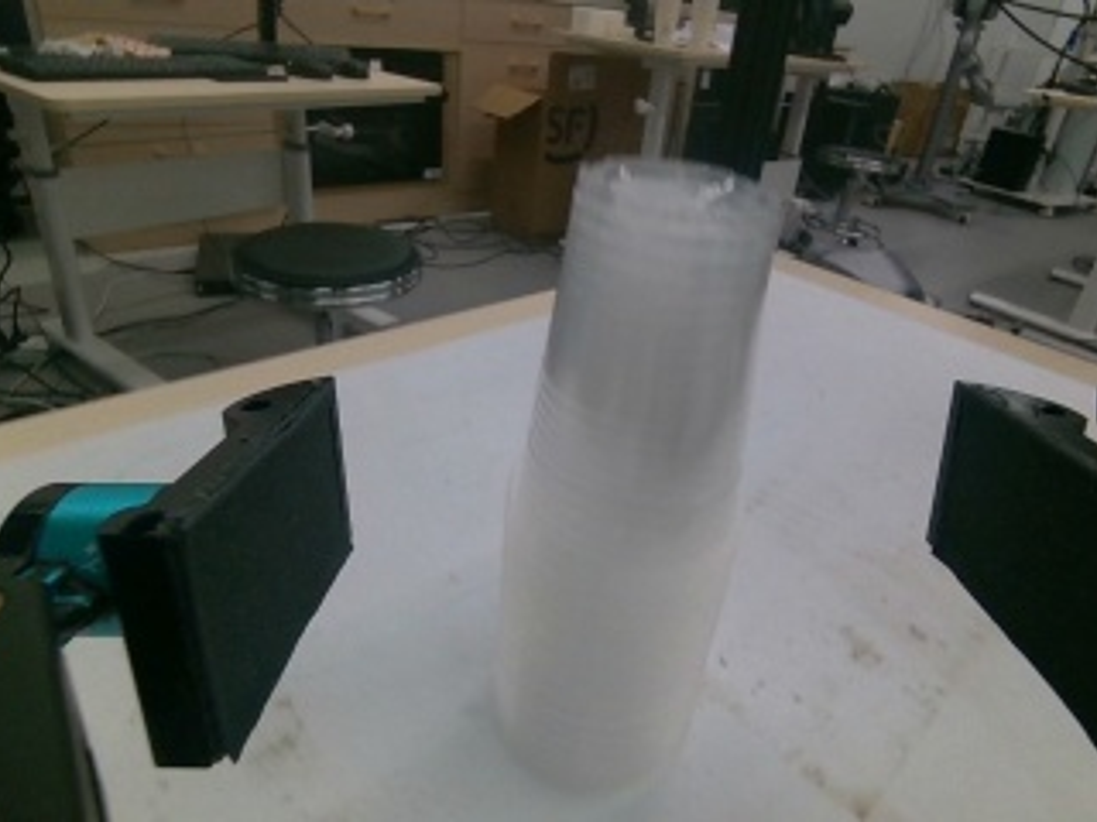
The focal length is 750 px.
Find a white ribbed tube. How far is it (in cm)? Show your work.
Position in the image: (625, 488)
Edge pixels: (526, 460), (736, 490)
Apparent size = √((736 − 526)² + (490 − 460)²) = 212 px
Actual size ≈ 5.7 cm
Distance = focal length × actual size / apparent size = 750 × 5.7 / 212 = 20.2 cm
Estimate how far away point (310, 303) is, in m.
1.167
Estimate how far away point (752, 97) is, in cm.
136.2
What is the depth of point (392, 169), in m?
2.663
